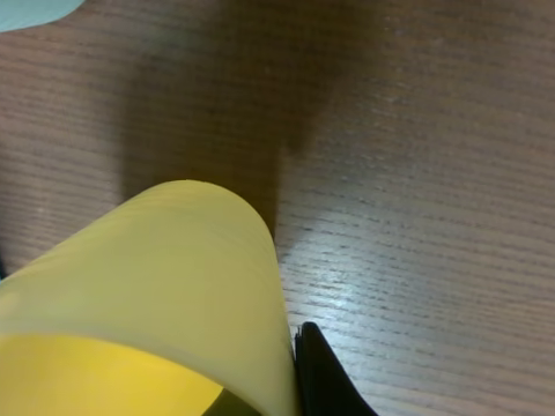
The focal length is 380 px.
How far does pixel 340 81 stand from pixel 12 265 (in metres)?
0.144

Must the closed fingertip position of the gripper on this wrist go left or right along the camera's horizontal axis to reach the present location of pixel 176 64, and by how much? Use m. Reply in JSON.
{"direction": "left", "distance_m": 0.031}

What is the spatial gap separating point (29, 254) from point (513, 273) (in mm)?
184

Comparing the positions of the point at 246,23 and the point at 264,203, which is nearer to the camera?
the point at 246,23

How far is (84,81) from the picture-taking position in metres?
0.118

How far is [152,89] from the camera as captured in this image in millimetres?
118

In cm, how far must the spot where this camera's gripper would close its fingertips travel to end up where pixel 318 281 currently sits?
5.0

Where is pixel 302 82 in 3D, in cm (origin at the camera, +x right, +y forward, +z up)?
(0.7, 11.3, 3.8)

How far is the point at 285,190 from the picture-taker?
0.419 ft

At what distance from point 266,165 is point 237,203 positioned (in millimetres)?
16

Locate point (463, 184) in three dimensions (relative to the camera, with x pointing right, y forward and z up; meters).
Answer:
(0.061, 0.122, 0.008)

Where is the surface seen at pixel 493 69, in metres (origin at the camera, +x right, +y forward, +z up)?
(0.062, 0.107, 0.040)

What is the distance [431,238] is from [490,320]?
4.6 cm

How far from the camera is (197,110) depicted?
119 mm

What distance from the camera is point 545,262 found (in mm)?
132

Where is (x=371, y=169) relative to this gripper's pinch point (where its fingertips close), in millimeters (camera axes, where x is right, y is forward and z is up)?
(31, 27, 47)

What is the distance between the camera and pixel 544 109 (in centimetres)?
11.1

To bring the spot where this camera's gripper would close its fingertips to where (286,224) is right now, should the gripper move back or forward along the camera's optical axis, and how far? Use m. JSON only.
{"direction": "forward", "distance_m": 0.038}

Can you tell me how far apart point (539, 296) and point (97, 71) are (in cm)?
17.3

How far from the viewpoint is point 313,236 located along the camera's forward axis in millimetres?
134

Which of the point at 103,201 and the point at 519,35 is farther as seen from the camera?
the point at 103,201

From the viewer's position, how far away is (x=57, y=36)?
0.113 meters

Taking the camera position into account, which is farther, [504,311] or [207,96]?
[504,311]

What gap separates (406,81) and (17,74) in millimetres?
121

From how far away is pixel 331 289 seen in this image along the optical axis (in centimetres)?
14.3
